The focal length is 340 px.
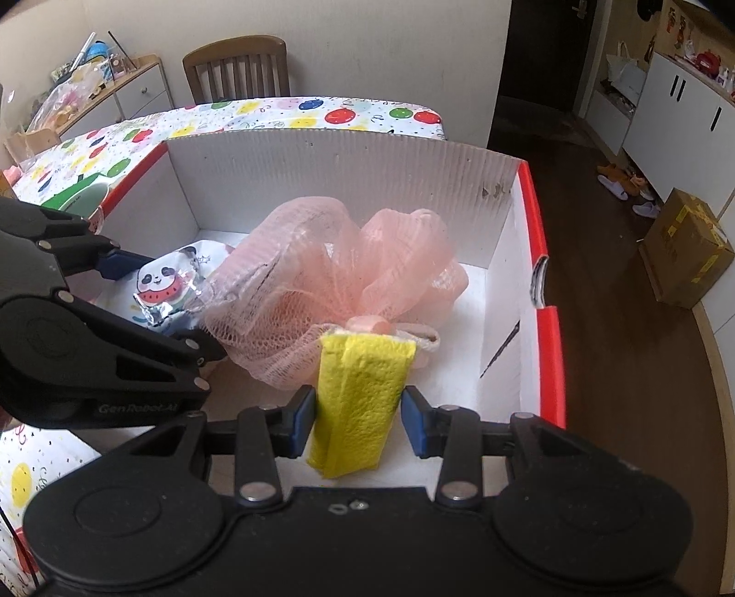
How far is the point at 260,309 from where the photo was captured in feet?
0.479

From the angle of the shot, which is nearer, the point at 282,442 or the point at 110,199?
the point at 282,442

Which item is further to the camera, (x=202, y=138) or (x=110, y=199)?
(x=202, y=138)

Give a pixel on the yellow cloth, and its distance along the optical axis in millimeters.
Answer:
(359, 403), 143 millimeters

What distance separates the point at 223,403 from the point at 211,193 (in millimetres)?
172

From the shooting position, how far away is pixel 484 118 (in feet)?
3.427

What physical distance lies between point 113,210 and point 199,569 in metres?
0.233

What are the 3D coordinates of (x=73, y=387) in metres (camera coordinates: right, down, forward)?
(-0.078, 0.020, 0.067)

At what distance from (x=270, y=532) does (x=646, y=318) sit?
155.9 cm

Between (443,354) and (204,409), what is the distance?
0.163m

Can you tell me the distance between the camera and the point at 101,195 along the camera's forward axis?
256 millimetres

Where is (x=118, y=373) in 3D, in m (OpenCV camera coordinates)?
(-0.079, 0.020, 0.090)

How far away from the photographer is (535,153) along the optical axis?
1684 millimetres

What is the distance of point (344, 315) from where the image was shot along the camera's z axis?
0.163 meters

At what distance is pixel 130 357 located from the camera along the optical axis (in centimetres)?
9.5

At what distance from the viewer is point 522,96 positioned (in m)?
2.076

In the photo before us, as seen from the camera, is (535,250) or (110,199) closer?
(535,250)

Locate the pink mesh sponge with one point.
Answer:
(320,276)

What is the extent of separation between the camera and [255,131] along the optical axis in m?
0.205
